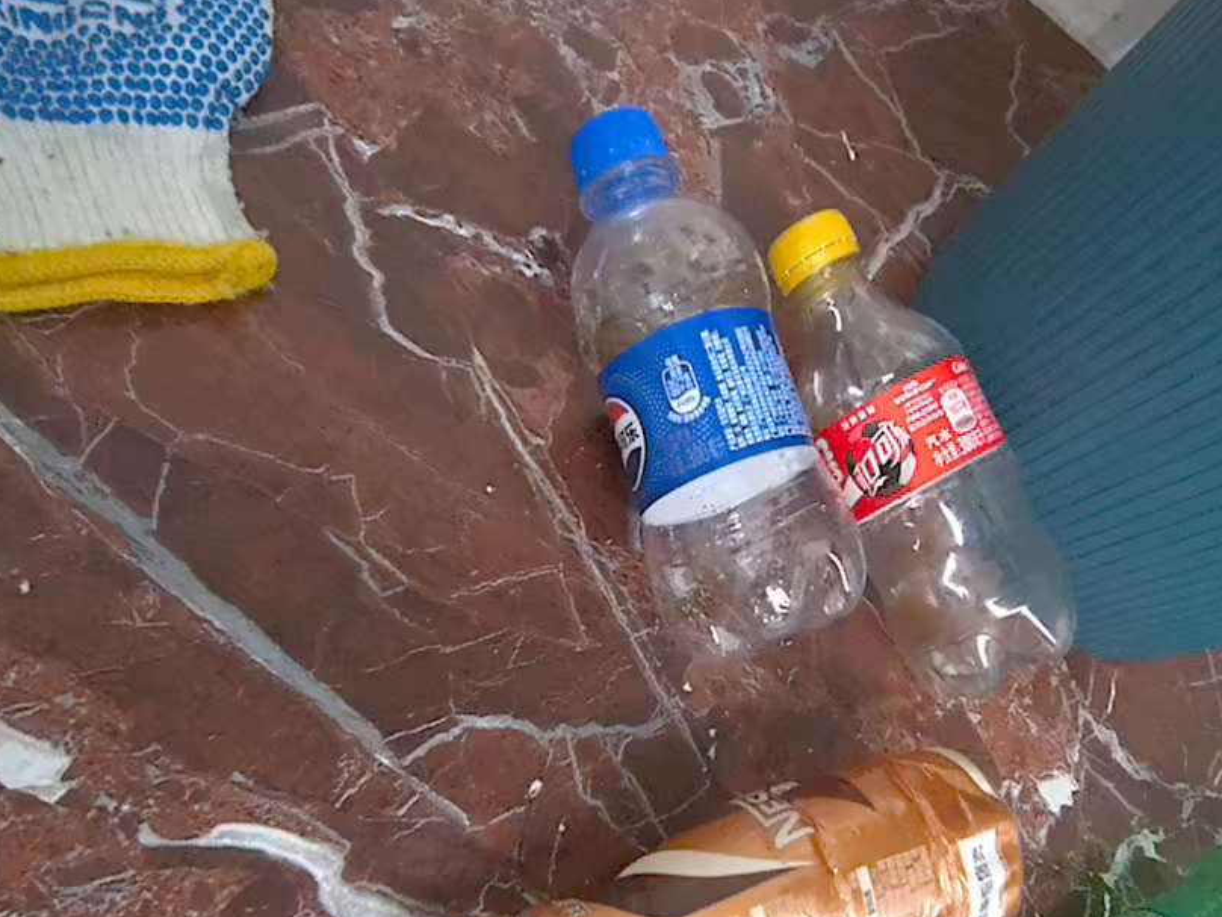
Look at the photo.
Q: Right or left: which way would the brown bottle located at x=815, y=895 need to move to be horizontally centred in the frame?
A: left
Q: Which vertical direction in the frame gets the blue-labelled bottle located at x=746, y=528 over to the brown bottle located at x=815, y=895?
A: down
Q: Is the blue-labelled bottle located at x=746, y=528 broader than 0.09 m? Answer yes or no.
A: no
